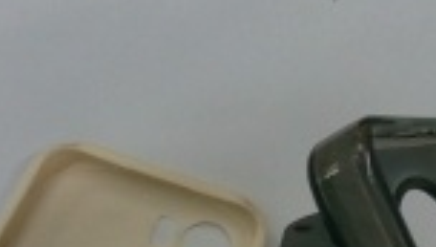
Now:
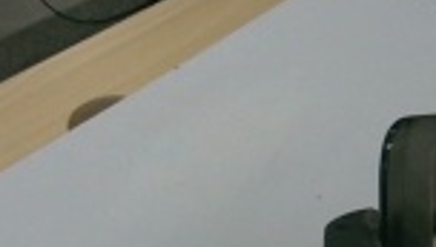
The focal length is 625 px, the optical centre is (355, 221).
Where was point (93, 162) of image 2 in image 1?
out of view
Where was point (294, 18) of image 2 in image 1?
out of view
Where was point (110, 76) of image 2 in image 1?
out of view
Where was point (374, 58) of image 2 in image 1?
out of view
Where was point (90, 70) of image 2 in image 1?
out of view
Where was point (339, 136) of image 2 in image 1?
out of view
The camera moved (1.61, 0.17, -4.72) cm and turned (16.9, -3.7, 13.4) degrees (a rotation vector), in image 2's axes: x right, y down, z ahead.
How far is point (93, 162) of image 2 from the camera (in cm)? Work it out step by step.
Same point in image 1: out of view, so can't triangulate
Depth ≈ 34.6 cm
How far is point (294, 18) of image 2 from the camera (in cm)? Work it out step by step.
Same point in image 1: out of view, so can't triangulate
Depth ≈ 45.0 cm
